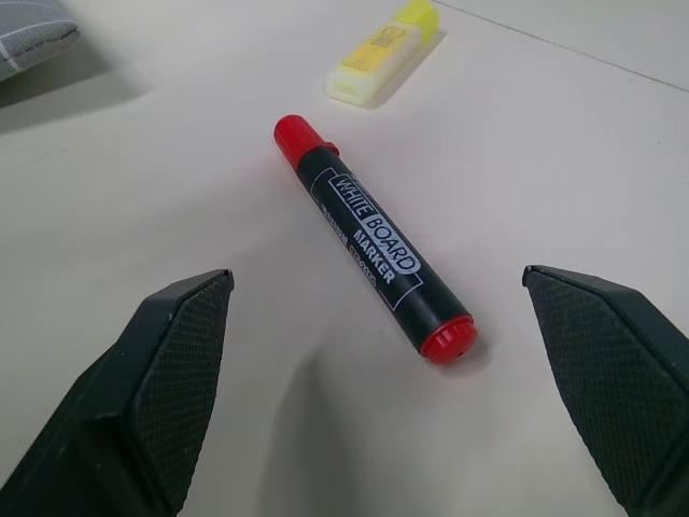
**Check whether the surface at x=283, y=495 lies at a greater depth than the surface at x=656, y=425.**
Yes.

**Can you tell how far the surface at x=333, y=459 is from the camera?**
Around 108 mm.

**What distance separates the surface at x=451, y=397 from the camera?**
Around 119 mm.

**Could you work out the distance between the surface at x=336, y=254 and the surface at x=451, y=397?**
Around 63 mm.

